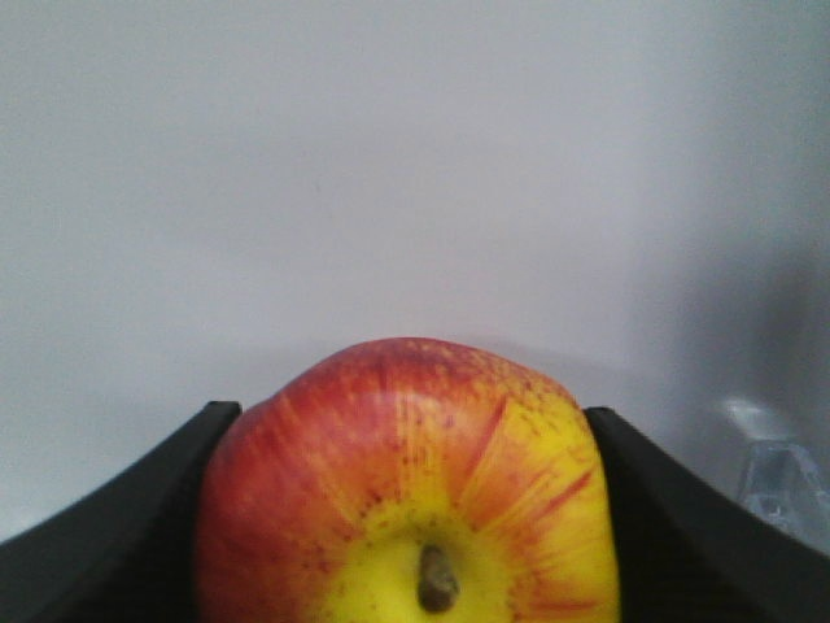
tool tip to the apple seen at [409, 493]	3.1 cm
